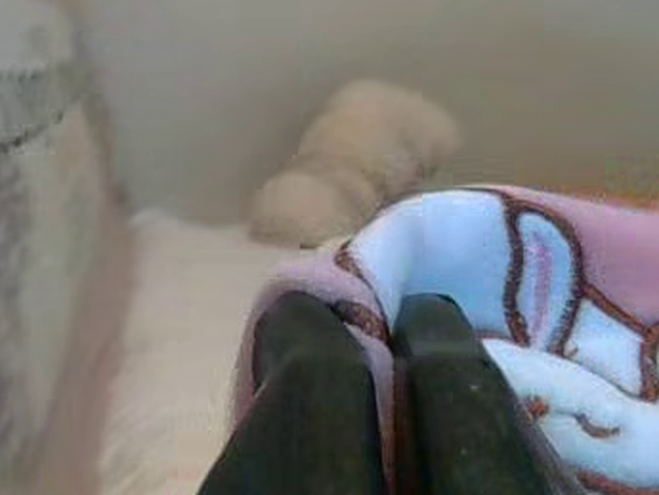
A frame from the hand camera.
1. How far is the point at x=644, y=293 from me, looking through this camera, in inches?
5 in
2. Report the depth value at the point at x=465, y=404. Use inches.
3 in
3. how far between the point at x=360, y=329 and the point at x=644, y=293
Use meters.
0.05 m
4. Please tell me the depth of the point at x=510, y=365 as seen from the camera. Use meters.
0.11 m
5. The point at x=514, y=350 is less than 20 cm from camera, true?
yes
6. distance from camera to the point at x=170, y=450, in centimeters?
66 cm
